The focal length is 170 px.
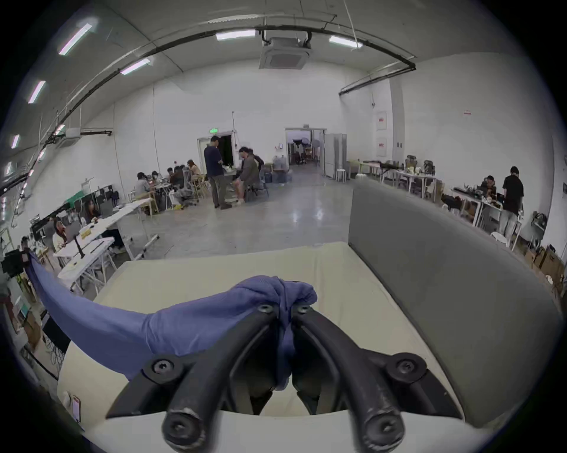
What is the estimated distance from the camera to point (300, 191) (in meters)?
4.753

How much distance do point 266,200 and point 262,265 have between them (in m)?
3.220

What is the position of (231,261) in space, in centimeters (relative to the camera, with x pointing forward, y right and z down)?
(109.8, -35.2, 23.9)

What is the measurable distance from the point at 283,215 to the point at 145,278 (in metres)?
2.542

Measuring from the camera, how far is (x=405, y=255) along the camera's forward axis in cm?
59.9

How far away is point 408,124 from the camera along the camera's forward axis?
478.5 centimetres

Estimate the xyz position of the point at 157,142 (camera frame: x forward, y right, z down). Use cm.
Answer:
(511.7, -524.2, -351.0)

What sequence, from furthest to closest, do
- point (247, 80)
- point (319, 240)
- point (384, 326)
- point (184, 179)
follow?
point (247, 80) → point (184, 179) → point (319, 240) → point (384, 326)

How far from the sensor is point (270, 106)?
5428mm

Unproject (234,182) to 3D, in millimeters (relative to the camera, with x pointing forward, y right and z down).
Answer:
(3703, -1131, -1016)

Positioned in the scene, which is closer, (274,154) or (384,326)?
(384,326)

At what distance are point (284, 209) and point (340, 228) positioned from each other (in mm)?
1328

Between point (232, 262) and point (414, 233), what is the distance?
105.0 centimetres

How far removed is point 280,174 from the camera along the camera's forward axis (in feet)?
18.635

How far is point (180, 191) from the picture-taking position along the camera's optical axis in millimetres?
3838

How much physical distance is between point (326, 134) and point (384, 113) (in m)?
2.815

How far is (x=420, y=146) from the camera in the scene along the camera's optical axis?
4538mm

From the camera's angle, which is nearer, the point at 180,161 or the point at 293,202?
the point at 293,202

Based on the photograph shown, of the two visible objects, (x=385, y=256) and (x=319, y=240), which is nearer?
(x=385, y=256)

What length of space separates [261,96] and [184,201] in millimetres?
4872

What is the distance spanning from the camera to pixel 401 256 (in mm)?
628

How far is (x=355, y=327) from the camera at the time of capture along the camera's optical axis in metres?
0.596

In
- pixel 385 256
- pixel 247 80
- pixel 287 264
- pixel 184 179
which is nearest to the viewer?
pixel 385 256
